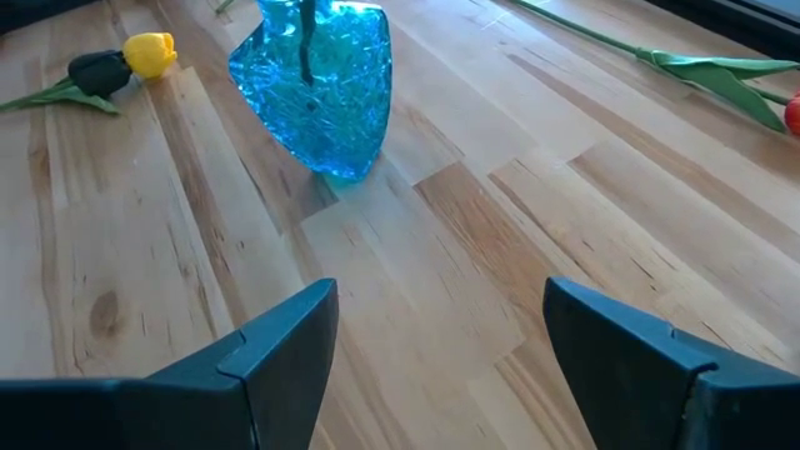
If you cropped inward from the left edge of this photo, which would be cut off first, the blue vase or the dark bud?
Options: the blue vase | the dark bud
Answer: the dark bud
After a horizontal flip of this photo, the dark bud would be on which side of the gripper: right or left?
Options: left | right
Answer: right
A time-of-flight sensor at the camera times light round trips. Which gives the longer round trip: the blue vase or the dark bud?
Options: the blue vase | the dark bud
Answer: the dark bud
